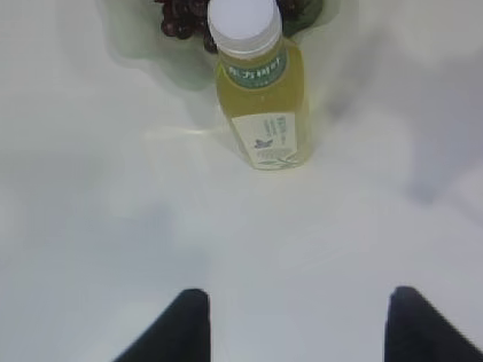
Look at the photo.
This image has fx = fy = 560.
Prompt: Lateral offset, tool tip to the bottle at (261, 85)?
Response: Left by 20 mm.

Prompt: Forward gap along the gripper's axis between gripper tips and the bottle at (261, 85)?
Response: 252 mm.

